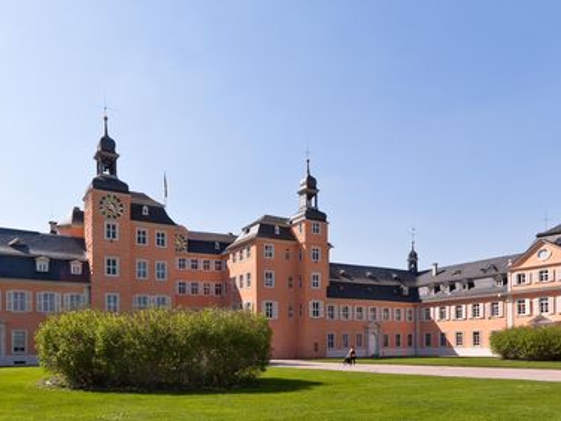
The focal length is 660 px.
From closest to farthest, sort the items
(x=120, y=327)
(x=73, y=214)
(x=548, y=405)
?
(x=548, y=405) < (x=120, y=327) < (x=73, y=214)

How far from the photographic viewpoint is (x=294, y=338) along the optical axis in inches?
2401

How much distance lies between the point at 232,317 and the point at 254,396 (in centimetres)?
482

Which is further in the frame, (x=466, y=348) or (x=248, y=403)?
(x=466, y=348)

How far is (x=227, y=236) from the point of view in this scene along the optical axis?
70833 millimetres

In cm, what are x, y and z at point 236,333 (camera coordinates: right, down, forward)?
(-156, 433, 2326)

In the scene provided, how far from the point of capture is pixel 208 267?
63614 millimetres

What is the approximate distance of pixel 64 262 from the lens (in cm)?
5134

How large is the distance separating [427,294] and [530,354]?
23255 millimetres

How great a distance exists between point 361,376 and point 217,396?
10166 mm

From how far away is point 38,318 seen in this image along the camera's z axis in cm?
4865

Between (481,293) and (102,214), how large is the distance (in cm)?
3587

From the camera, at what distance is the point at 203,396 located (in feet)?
64.5

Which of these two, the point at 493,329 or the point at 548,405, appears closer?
the point at 548,405

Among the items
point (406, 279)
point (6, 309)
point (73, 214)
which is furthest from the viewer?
point (406, 279)

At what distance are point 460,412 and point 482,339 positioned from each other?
50620mm

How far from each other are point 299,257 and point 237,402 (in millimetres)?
44416

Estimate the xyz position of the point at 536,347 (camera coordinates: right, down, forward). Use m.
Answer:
(17.77, 9.53, 47.87)

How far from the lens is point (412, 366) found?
39.3m

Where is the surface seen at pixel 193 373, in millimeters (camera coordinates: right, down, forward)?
(-3015, 5629, 22692)

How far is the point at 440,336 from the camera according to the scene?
68.2 meters

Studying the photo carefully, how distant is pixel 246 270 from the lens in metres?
60.1

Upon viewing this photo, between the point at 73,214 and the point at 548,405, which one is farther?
the point at 73,214
